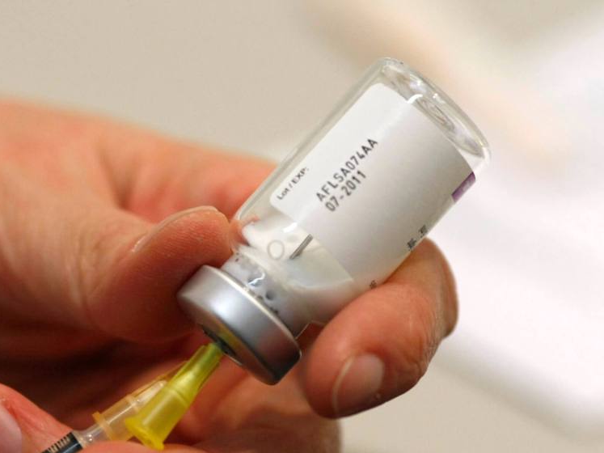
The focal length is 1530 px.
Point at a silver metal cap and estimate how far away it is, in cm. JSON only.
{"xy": [239, 324], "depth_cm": 16.4}
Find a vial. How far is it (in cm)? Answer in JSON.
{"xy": [335, 215], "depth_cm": 16.4}
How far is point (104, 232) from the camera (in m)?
0.18
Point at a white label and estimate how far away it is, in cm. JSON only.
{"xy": [373, 184], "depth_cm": 16.4}
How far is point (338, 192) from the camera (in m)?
0.16
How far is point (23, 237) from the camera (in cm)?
19.7
